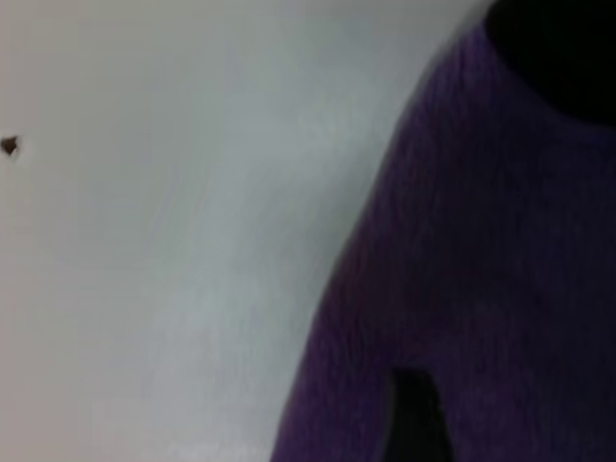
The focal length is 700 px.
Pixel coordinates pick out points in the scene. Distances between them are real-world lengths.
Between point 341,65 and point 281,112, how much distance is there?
0.016 metres

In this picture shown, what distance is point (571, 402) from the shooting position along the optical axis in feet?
0.511

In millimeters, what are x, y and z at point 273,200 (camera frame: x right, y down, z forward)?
(-8, -7, 154)

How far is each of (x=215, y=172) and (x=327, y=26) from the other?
0.129 feet

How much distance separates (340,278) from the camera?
0.156m

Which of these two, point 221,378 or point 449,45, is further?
point 221,378

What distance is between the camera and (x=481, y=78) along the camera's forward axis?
0.143 m

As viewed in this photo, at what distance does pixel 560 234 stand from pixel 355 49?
5.8cm

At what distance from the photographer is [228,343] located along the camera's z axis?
0.163 m

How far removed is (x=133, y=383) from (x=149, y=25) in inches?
3.25

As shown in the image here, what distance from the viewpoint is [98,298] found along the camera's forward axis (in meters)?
0.162

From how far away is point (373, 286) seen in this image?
6.04 inches

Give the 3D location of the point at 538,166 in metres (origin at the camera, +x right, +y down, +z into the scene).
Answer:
(0.048, -0.013, 0.147)

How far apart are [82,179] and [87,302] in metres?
0.029

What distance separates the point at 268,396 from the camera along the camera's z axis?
0.545 ft

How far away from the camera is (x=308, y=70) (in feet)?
0.483

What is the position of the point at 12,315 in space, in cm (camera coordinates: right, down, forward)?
(-6.9, 2.0, 16.4)

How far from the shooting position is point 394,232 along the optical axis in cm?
15.1
